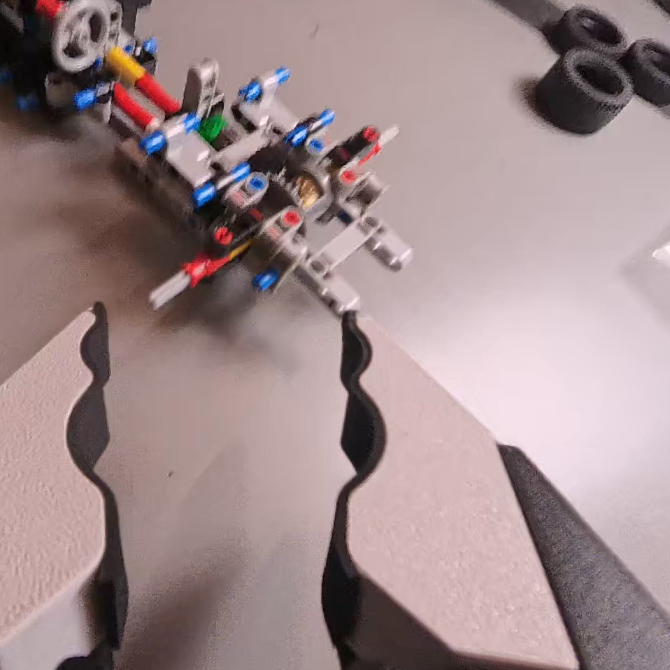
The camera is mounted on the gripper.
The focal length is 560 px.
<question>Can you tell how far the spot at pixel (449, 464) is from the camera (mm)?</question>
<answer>Approximately 91 mm</answer>
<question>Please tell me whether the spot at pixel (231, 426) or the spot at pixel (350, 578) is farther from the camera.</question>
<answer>The spot at pixel (231, 426)</answer>
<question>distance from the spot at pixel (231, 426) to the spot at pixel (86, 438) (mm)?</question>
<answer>Approximately 97 mm</answer>
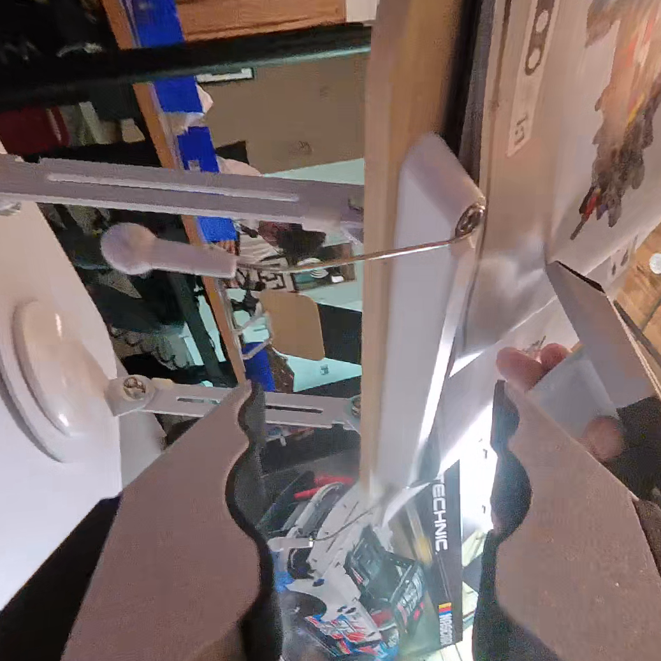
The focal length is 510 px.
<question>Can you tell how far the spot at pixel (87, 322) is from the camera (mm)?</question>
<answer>Approximately 342 mm</answer>
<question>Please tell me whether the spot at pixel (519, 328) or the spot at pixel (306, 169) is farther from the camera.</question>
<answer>The spot at pixel (306, 169)</answer>
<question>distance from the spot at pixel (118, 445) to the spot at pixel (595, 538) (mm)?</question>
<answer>Approximately 308 mm</answer>
